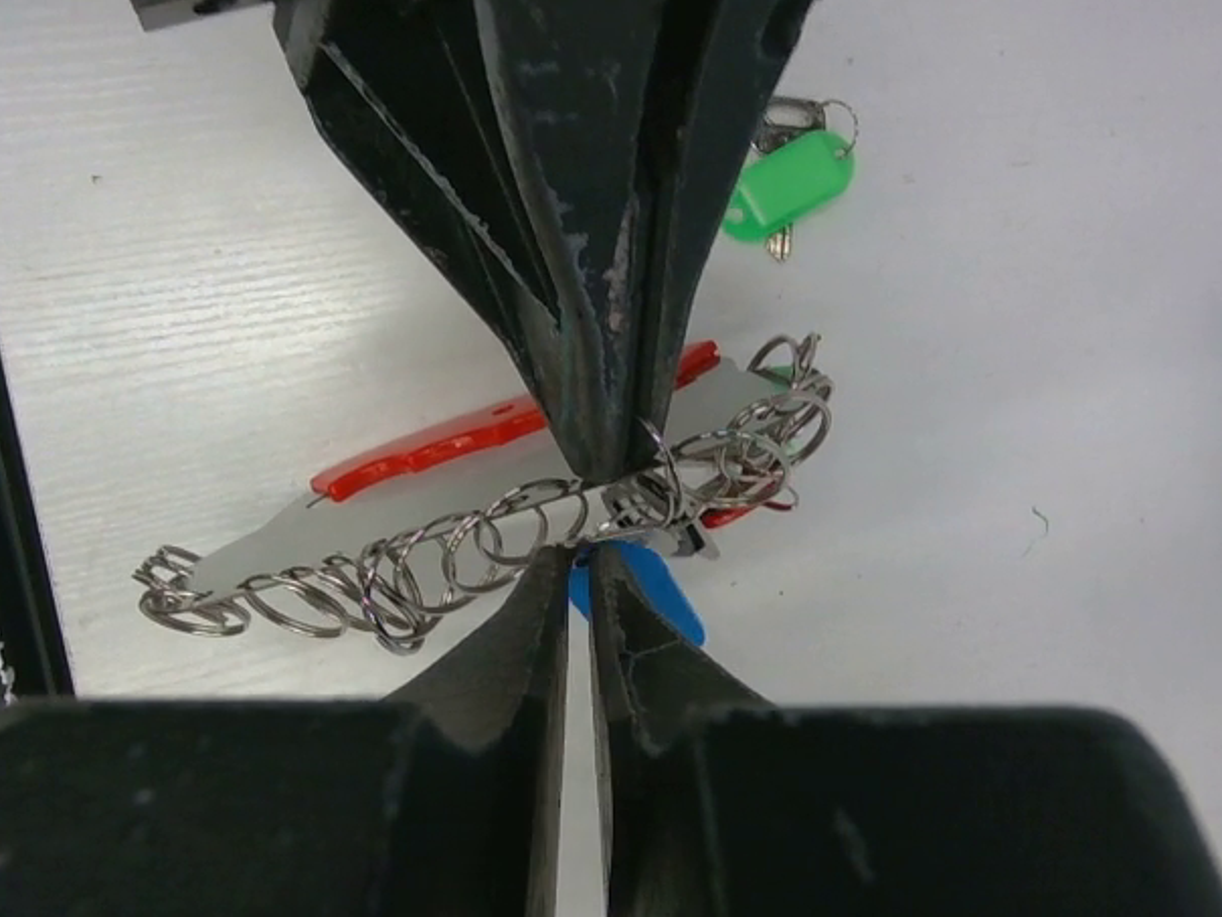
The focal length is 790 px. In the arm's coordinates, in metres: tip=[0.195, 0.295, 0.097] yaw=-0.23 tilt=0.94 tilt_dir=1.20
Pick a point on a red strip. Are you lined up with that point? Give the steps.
Red strip: pixel (488, 428)
Spot straight below the gripper: (525, 537)
Error right in the image ≈ -0.012 m
Error up in the image ≈ 0.032 m
Image right, in the arm's axes = (cos(yaw), sin(yaw)) = (cos(-0.23), sin(-0.23)) = (0.974, -0.228)
Image up, in the arm's axes = (-sin(yaw), cos(yaw)) = (0.228, 0.974)
Move = error right × image right + error up × image up = -0.012 × (0.974, -0.228) + 0.032 × (0.228, 0.974) = (-0.004, 0.034) m
Target = tip + move = (0.195, 0.295) + (-0.004, 0.034) = (0.191, 0.329) m
Distance to move = √((-0.004)² + 0.034²) = 0.034 m
Lined up (within 0.02 m)? 0.034 ≥ 0.02, so no
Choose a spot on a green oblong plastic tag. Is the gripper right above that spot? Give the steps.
Green oblong plastic tag: pixel (802, 175)
Spot straight below the gripper: (525, 537)
Error right in the image ≈ 0.085 m
Error up in the image ≈ 0.112 m
Image right, in the arm's axes = (cos(yaw), sin(yaw)) = (cos(-0.23), sin(-0.23)) = (0.974, -0.228)
Image up, in the arm's axes = (-sin(yaw), cos(yaw)) = (0.228, 0.974)
Move = error right × image right + error up × image up = 0.085 × (0.974, -0.228) + 0.112 × (0.228, 0.974) = (0.108, 0.090) m
Target = tip + move = (0.195, 0.295) + (0.108, 0.090) = (0.303, 0.385) m
Distance to move = √(0.108² + 0.090²) = 0.141 m
Lined up (within 0.02 m)? 0.141 ≥ 0.02, so no
